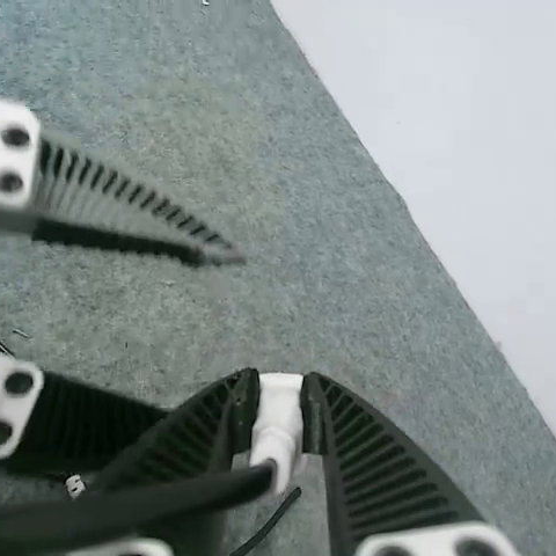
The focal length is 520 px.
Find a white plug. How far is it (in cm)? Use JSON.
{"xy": [277, 432], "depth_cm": 11.1}
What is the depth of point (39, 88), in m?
0.391
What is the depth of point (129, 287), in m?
0.349
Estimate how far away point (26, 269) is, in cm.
32.5
